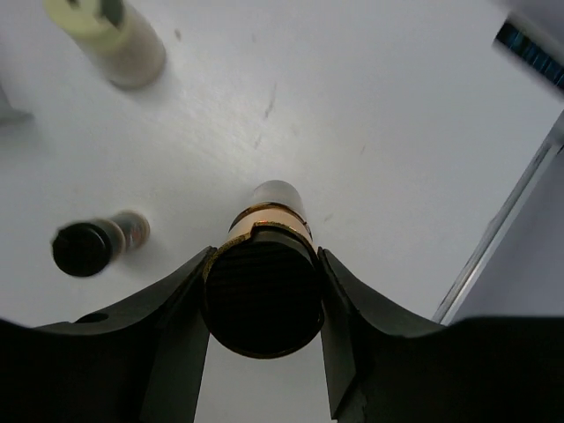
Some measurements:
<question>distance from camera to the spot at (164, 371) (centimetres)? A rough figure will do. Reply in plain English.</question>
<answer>Looking through the camera, the spot at (164, 371) is about 8cm away.</answer>
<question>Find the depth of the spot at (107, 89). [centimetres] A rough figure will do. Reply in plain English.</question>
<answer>The spot at (107, 89) sits 33cm from the camera.</answer>
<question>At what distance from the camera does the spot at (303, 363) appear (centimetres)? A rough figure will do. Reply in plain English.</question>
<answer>From where the picture was taken, the spot at (303, 363) is about 38cm away.</answer>
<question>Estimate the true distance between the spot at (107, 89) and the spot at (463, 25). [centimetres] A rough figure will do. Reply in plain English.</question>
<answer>The direct distance between the spot at (107, 89) and the spot at (463, 25) works out to 37cm.</answer>
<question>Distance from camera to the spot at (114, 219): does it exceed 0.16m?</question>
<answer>Yes.</answer>
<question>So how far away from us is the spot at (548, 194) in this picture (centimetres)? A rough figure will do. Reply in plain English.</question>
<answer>Looking through the camera, the spot at (548, 194) is about 41cm away.</answer>
